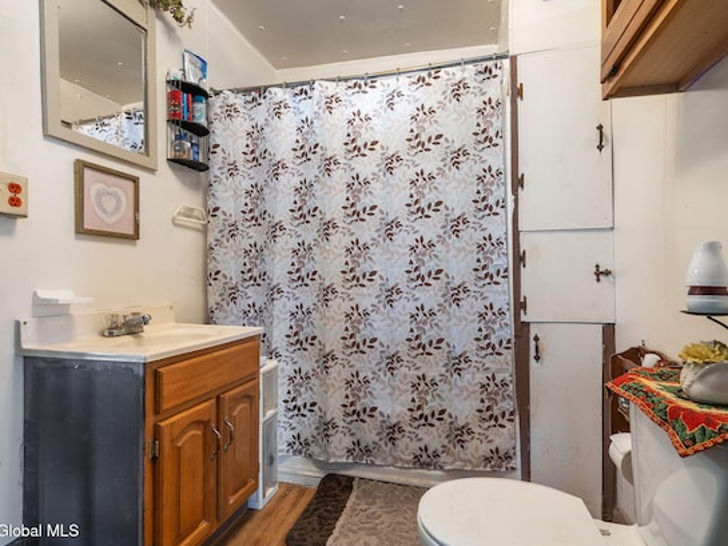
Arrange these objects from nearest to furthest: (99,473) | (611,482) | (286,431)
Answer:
1. (99,473)
2. (611,482)
3. (286,431)

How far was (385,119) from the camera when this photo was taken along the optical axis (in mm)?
1854

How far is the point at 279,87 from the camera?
6.63ft

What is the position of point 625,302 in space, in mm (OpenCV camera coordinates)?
(974, 109, 1444)

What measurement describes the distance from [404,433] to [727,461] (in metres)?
1.40

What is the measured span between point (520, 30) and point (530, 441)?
1.74 metres

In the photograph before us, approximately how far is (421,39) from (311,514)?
2734 millimetres

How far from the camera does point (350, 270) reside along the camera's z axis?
1.89 meters

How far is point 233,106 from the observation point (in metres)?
2.07

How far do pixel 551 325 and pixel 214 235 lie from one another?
5.56 ft

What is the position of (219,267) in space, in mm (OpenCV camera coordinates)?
(-765, -29, 2098)

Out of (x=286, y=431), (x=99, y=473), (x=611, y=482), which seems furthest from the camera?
(x=286, y=431)

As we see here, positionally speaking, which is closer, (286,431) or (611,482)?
(611,482)

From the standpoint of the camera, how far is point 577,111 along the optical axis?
5.18ft

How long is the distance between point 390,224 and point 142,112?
1196 mm

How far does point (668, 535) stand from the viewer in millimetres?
737

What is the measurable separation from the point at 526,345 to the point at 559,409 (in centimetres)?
29

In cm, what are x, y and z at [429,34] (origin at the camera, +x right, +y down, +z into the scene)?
(41, -149, 243)

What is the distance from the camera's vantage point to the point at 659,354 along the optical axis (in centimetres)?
118

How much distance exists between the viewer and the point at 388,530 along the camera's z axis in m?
1.64

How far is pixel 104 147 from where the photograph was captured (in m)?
1.54

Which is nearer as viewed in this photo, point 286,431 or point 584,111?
point 584,111
